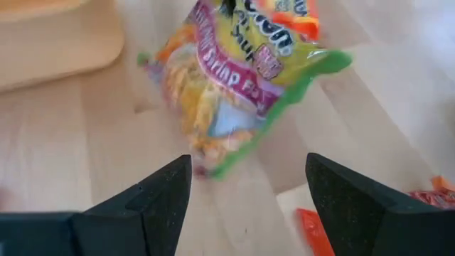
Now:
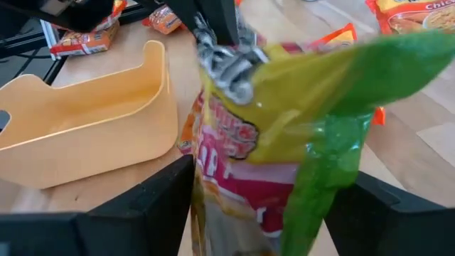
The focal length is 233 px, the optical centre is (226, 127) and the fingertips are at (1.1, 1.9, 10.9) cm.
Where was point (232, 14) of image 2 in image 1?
out of view
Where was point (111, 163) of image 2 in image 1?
[48, 70]
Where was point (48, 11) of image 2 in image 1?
out of view
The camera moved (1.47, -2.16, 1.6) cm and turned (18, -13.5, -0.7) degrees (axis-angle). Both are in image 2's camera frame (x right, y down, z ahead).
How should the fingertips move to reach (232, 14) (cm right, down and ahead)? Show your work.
Same point in image 1: out of view, so can't triangulate
Estimated depth: about 9.8 cm
Right of the camera = (x - centre x) * depth / focal length = (232 - 226) * 9.8 / 233 = 0.3 cm
Down from the camera = (y - centre y) * depth / focal length = (14 - 127) * 9.8 / 233 = -4.8 cm
From the fingertips = (right, down, depth) - fingertips = (0.3, -4.8, 9.8) - (1.1, 1.9, 10.9) = (-0.8, -6.7, -1.1) cm
Between the fingers? no
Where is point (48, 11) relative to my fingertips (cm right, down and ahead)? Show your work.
Same point in image 1: out of view, so can't triangulate
Estimated depth: about 13.2 cm
Right of the camera = (x - centre x) * depth / focal length = (48 - 226) * 13.2 / 233 = -10.1 cm
Down from the camera = (y - centre y) * depth / focal length = (11 - 127) * 13.2 / 233 = -6.6 cm
From the fingertips = (right, down, depth) - fingertips = (-10.1, -6.6, 13.2) - (1.1, 1.9, 10.9) = (-11.2, -8.5, 2.3) cm
Between the fingers? no
